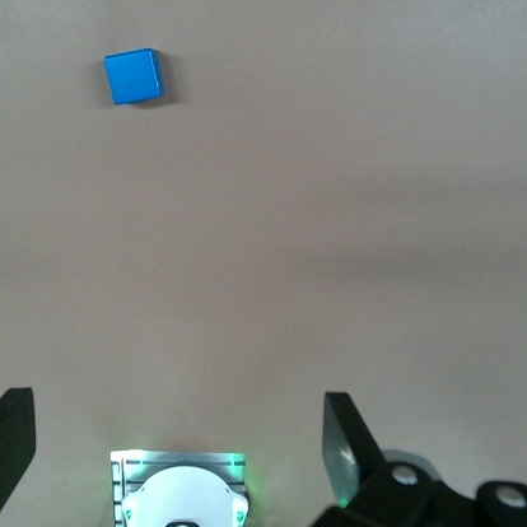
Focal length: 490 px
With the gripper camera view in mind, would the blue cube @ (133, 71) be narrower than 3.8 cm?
nope
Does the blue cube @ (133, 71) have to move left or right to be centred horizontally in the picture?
right
